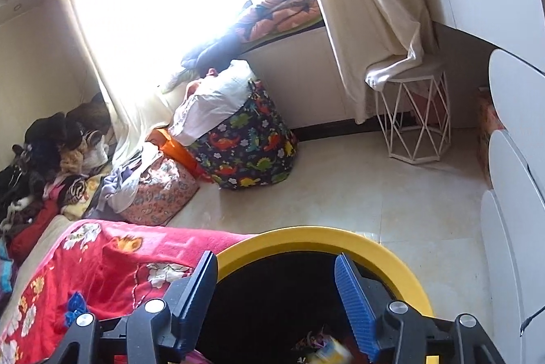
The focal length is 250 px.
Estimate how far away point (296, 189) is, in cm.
121.8
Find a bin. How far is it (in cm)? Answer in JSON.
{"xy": [276, 291], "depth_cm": 29.3}
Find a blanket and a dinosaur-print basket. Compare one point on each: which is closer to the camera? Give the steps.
Blanket: pixel (119, 265), depth ≈ 35.5 cm
Dinosaur-print basket: pixel (251, 148), depth ≈ 116.3 cm
Depths: 35.5 < 116.3
Answer: blanket
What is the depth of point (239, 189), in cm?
136.7
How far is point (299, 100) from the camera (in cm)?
133.8
